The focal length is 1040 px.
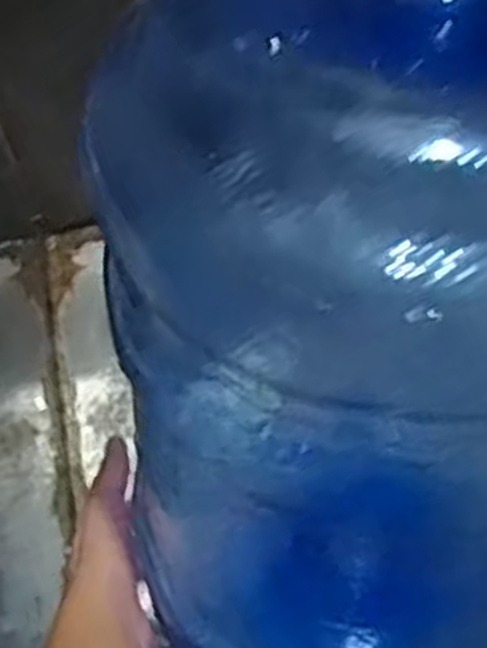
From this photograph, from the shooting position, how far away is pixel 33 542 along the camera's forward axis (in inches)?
33.92

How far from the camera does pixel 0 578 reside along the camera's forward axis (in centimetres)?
84.7

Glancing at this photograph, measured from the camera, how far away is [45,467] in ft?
2.891

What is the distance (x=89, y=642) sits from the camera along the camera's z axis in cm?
48.3
